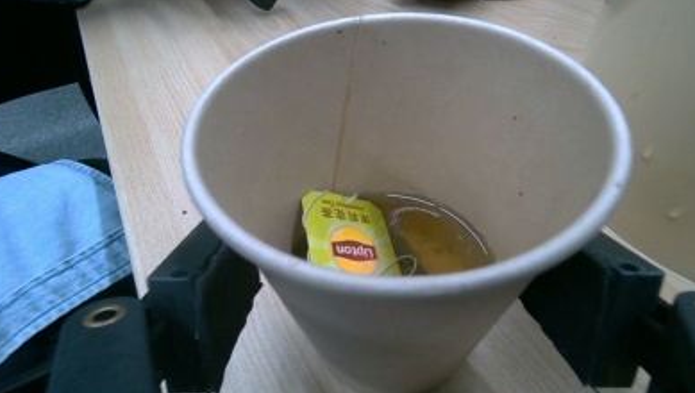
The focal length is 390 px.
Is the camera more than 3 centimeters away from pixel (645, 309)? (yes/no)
Yes
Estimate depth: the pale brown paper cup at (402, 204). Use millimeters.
125 millimeters
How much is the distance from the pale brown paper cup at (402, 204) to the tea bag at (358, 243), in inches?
1.1 inches
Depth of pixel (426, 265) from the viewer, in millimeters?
104 millimeters
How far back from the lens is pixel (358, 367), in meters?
0.077 meters
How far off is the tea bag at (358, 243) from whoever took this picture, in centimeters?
10.3 centimeters
